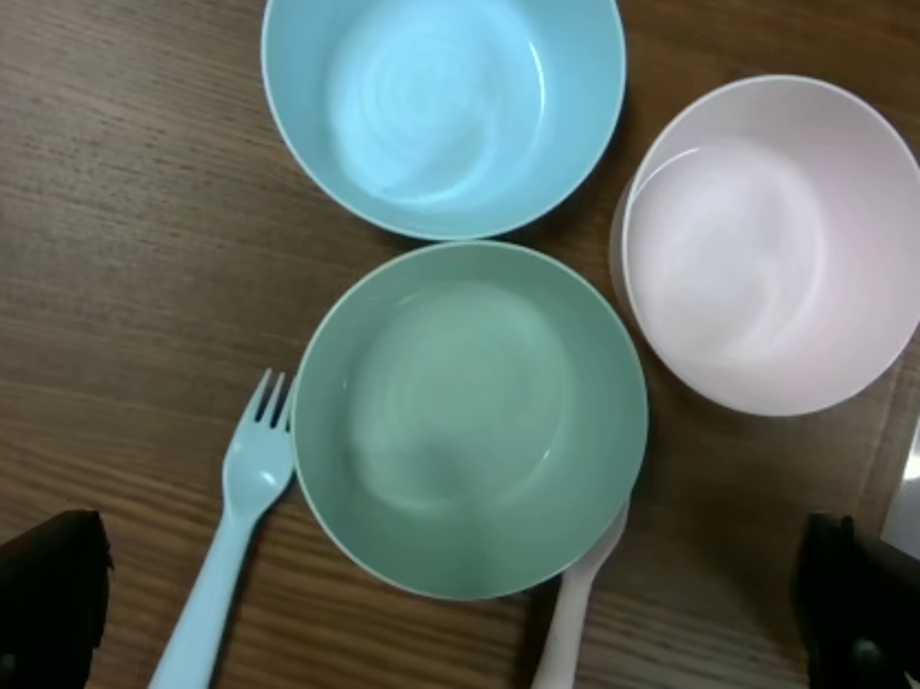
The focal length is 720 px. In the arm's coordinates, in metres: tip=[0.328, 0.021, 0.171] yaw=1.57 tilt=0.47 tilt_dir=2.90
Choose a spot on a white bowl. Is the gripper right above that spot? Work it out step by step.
White bowl: at (773, 245)
Where the gripper would land: (393, 380)
Offset right in the image ≈ 0.156 m
Offset up in the image ≈ 0.055 m
Image right, in the arm's axes = (cos(yaw), sin(yaw)) = (cos(1.57), sin(1.57)) = (0.001, 1.000)
Image up, in the arm's axes = (-sin(yaw), cos(yaw)) = (-1.000, 0.001)
Move = offset right · image right + offset up · image up = 0.156 · (0.001, 1.000) + 0.055 · (-1.000, 0.001) = (-0.055, 0.156) m
New position = tip + move = (0.328, 0.021) + (-0.055, 0.156) = (0.273, 0.177) m
Length of the move = √((-0.055)² + 0.156²) = 0.165 m
Lined up (within 0.02 m)? 0.165 ≥ 0.02, so no
